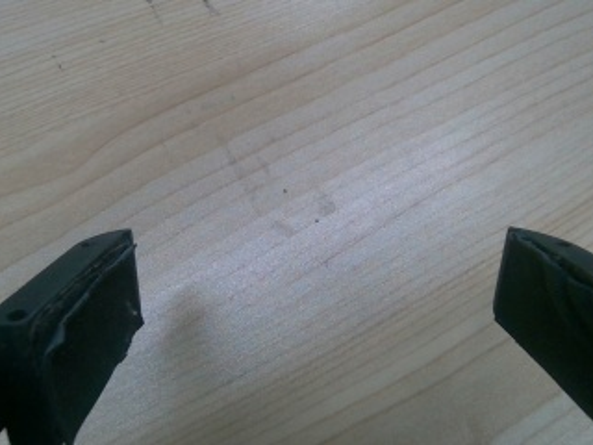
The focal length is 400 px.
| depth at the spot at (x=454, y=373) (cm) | 12 |
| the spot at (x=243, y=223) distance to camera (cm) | 13 |
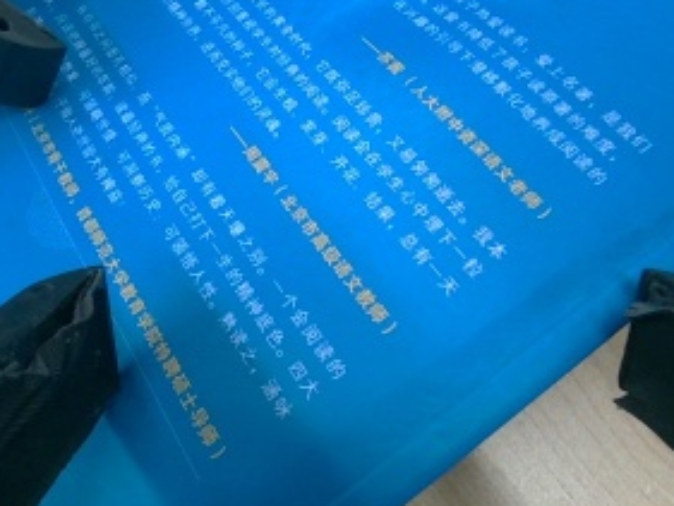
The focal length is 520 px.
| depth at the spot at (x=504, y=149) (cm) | 11 |
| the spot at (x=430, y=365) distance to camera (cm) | 10 |
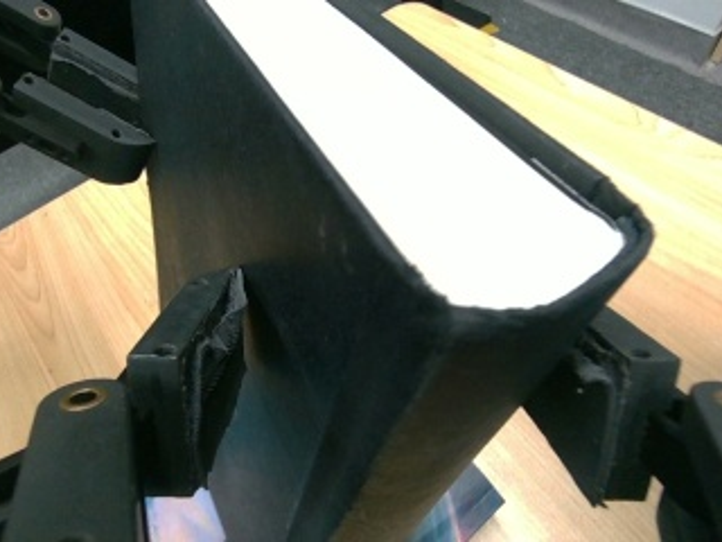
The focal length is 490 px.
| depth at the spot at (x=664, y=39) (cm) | 137 |
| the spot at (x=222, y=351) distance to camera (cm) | 8 |
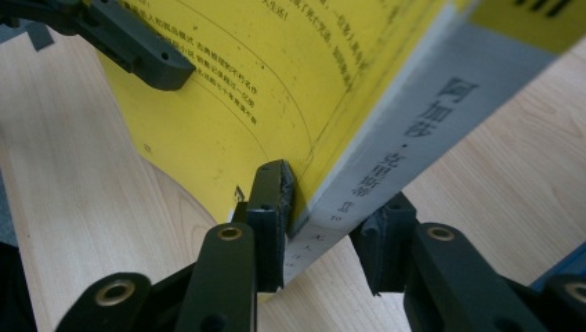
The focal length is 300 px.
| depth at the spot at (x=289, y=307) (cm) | 20 |
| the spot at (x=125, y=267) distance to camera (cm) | 22 |
